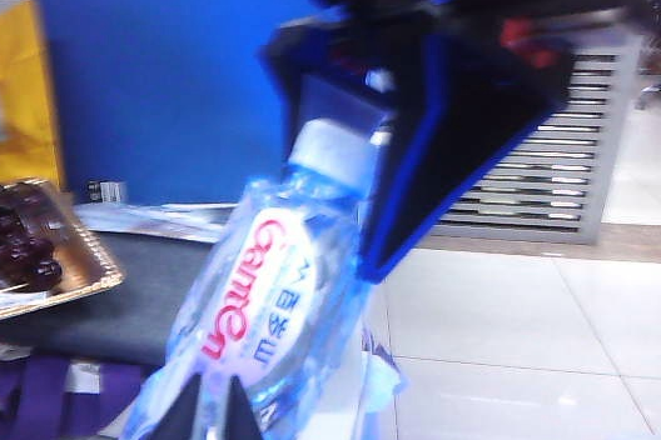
Measured left/right from the fingertips, the grey bag at (110, 318) sits 132mm to the left.
To be level with the grey bag at (110, 318), the gripper must still advance 296mm.
